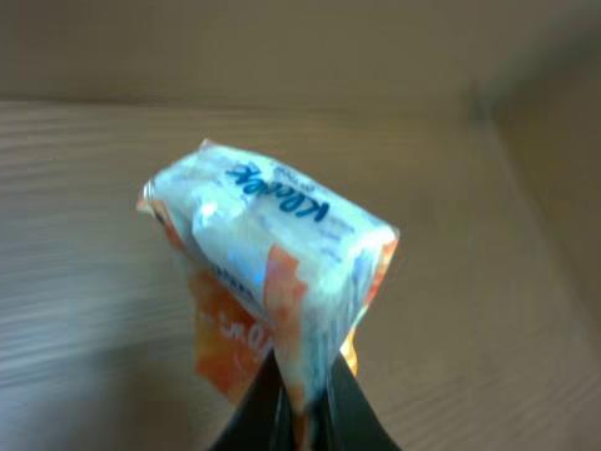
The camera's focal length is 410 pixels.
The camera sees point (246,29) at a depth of 273 mm.
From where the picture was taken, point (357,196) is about 356 mm away.
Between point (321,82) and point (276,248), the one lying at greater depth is point (321,82).
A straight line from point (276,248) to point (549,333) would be 427 mm long.
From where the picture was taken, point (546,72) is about 460 mm away.
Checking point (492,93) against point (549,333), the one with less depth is point (549,333).
